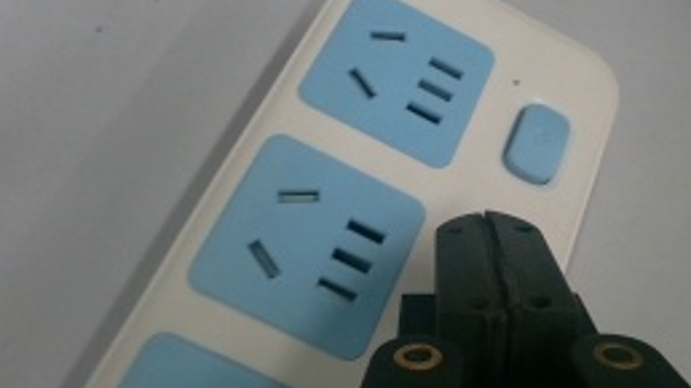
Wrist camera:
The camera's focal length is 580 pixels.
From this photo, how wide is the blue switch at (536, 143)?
Something like 1.3 centimeters.

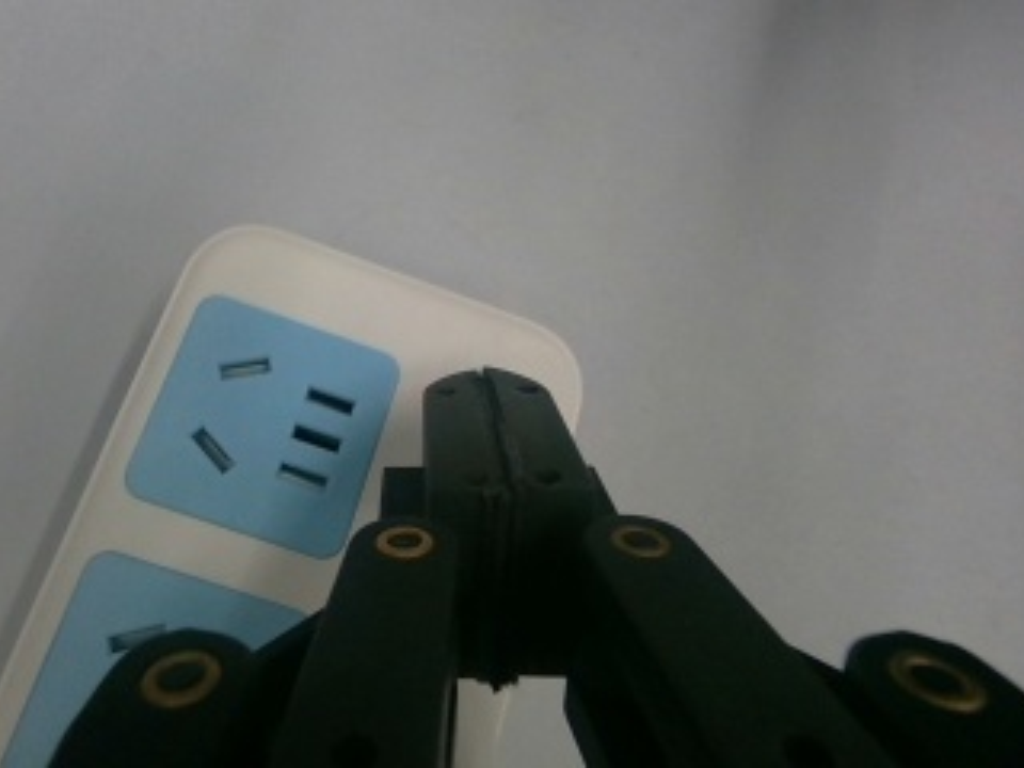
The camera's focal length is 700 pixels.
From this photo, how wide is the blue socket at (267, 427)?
Something like 3.4 centimeters.

